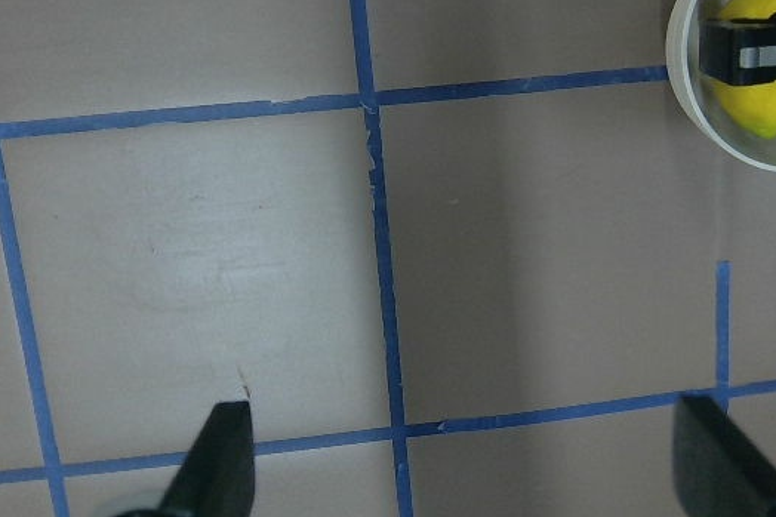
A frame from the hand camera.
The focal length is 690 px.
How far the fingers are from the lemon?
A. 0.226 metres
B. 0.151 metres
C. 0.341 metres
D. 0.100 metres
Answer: C.
